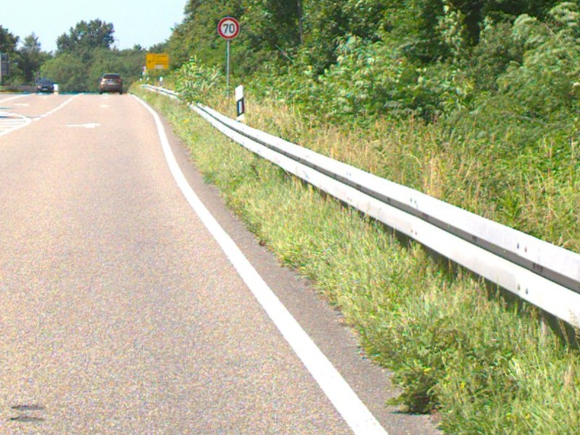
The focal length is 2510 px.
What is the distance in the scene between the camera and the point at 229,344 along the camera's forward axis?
46.4 feet

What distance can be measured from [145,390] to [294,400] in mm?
762

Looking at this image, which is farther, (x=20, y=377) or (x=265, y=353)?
(x=265, y=353)

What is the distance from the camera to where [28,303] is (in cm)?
1631

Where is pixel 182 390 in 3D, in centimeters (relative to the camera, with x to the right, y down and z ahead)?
(-52, 83, 1212)

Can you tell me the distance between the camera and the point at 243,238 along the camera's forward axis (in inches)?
883

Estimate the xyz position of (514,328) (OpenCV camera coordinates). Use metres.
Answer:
(1.06, 0.52, 12.06)

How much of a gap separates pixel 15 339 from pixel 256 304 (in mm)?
2633

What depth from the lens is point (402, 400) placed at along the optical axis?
12.0 m

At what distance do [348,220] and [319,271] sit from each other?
176 centimetres

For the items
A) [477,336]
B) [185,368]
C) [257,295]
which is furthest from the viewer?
[257,295]

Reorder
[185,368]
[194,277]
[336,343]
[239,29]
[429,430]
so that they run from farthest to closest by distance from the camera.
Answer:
[239,29] > [194,277] > [336,343] > [185,368] > [429,430]

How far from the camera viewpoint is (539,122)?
3289 centimetres

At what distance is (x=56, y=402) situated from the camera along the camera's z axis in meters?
11.7

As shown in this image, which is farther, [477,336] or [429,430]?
[477,336]

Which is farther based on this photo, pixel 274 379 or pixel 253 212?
pixel 253 212

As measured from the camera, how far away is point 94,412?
1133 cm

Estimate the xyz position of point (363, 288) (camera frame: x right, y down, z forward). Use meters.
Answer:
(0.46, 0.45, 15.97)

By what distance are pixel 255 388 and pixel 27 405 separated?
1.30 m

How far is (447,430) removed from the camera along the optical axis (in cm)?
1098

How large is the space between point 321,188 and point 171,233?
10.2 feet

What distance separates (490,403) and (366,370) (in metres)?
2.44

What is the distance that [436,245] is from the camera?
1768cm
